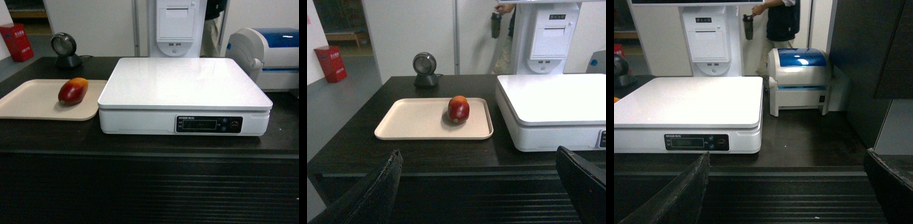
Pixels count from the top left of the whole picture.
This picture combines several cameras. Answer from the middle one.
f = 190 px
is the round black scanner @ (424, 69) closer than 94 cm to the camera Yep
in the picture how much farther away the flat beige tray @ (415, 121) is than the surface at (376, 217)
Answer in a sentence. Depth difference is 46.2 cm.
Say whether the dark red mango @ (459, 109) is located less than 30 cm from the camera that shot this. Nope
